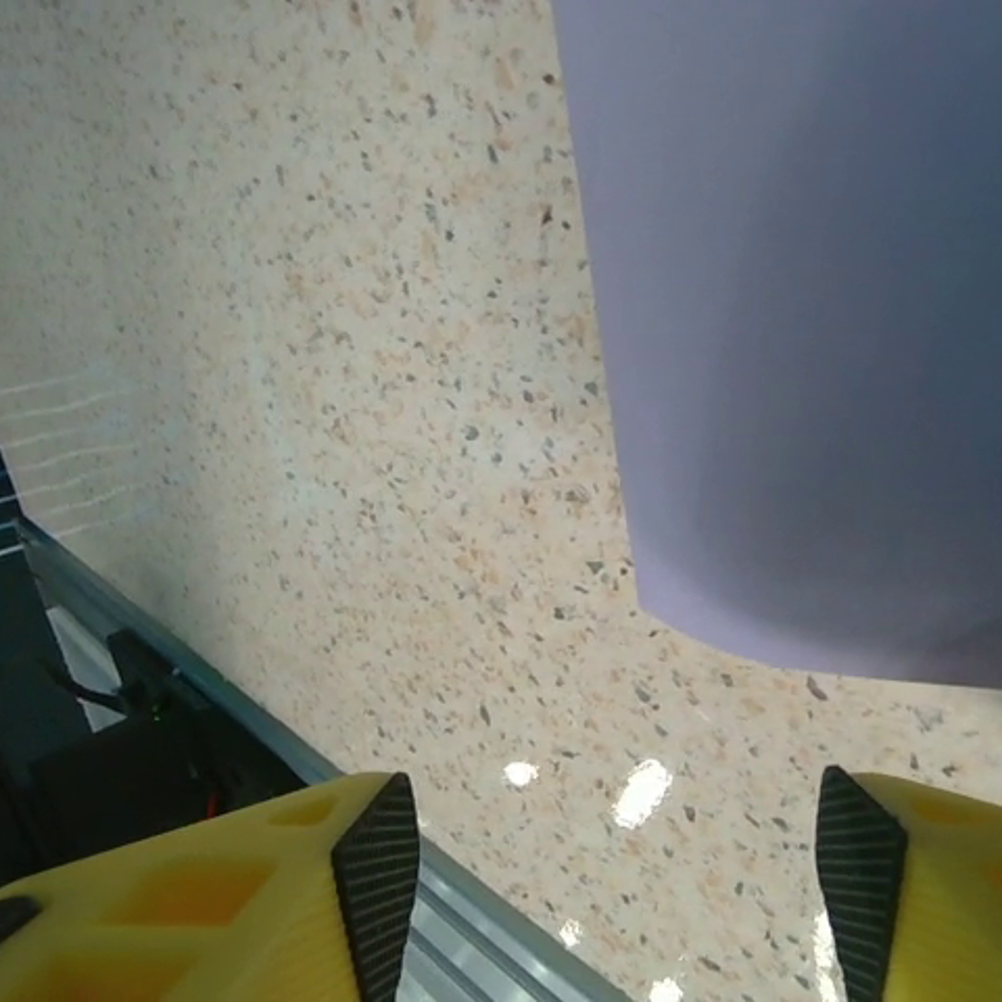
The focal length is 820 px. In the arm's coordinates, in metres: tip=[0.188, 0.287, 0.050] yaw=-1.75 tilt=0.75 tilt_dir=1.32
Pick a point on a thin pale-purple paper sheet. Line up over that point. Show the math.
Thin pale-purple paper sheet: pixel (929, 259)
Where the gripper would land: (802, 664)
Offset right in the image ≈ 0.011 m
Offset up in the image ≈ 0.058 m
Image right, in the arm's axes = (cos(yaw), sin(yaw)) = (cos(-1.75), sin(-1.75)) = (-0.178, -0.984)
Image up, in the arm's axes = (-sin(yaw), cos(yaw)) = (0.984, -0.178)
Move = offset right × image right + offset up × image up = 0.011 × (-0.178, -0.984) + 0.058 × (0.984, -0.178) = (0.055, -0.021) m
Goal = tip + move = (0.188, 0.287) + (0.055, -0.021) = (0.243, 0.266) m
Distance to move = √(0.055² + (-0.021)²) = 0.059 m
Lined up before the move (within 0.02 m)? 0.059 ≥ 0.02, so no
